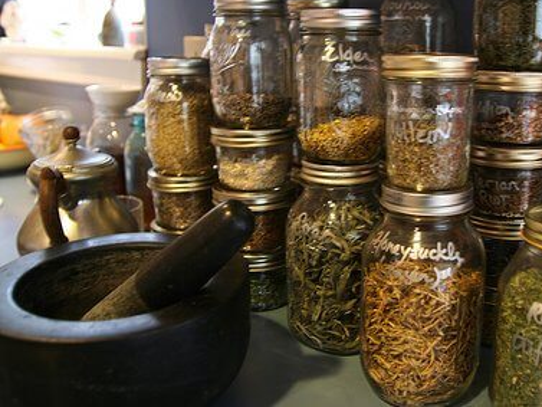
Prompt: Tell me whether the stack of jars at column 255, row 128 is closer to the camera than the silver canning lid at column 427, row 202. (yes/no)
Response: no

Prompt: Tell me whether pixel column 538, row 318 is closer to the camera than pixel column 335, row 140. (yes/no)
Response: yes

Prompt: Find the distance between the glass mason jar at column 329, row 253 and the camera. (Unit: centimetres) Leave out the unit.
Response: 80.4

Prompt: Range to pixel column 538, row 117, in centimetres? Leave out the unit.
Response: 80.0

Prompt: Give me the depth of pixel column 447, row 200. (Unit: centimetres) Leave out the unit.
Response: 72.5

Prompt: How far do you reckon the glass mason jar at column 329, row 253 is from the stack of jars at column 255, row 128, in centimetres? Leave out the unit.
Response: 14.9

